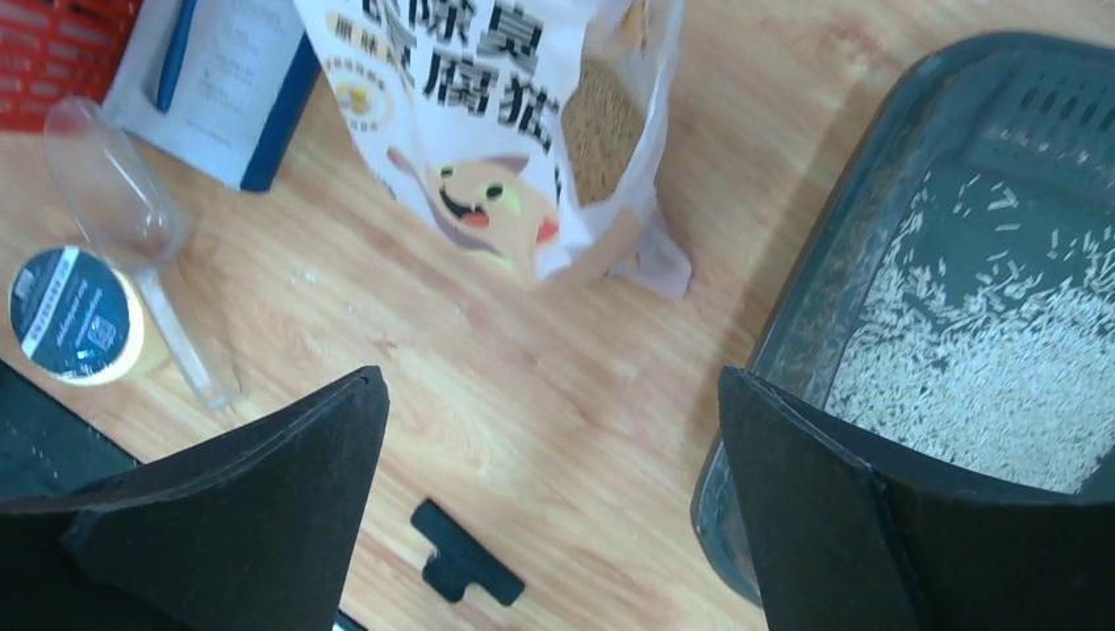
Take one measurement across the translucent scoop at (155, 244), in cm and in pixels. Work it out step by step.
True span: about 5.4 cm
Opposite edges: (121, 268), (188, 222)
Apparent span = sqrt((188 - 121)^2 + (268 - 222)^2) = 81 px
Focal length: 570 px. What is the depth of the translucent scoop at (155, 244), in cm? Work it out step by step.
Distance = focal length * true span / apparent span = 570 * 5.4 / 81 = 38.0 cm
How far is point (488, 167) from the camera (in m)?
0.263
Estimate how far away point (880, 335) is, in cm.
37.5
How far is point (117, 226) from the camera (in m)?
0.404
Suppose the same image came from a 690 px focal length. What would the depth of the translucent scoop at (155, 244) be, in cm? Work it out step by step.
Distance = focal length * true span / apparent span = 690 * 5.4 / 81 = 46.0 cm
